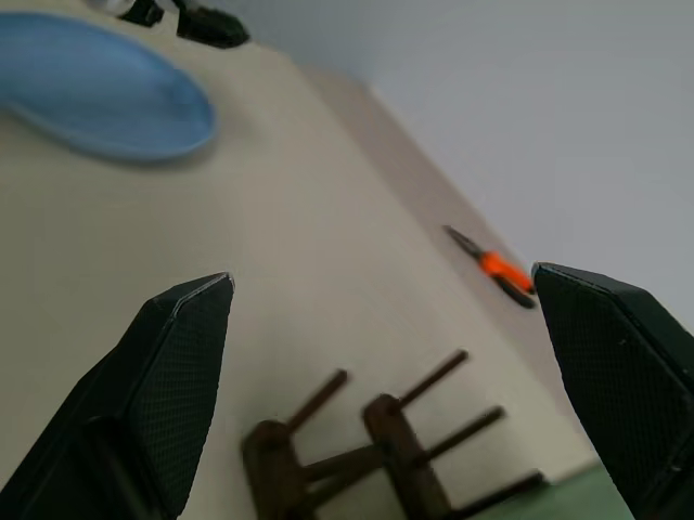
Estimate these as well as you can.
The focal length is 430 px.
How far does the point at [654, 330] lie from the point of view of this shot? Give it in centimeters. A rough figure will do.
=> Its depth is about 7 cm.
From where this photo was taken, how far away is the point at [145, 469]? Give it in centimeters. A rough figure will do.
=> Approximately 6 cm.
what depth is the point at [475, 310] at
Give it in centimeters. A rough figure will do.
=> I'd say 49 cm.
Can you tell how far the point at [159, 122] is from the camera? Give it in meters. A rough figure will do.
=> Around 0.39 m.
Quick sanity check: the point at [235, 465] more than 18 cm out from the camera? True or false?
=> true
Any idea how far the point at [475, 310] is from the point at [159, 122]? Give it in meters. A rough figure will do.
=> Roughly 0.38 m.
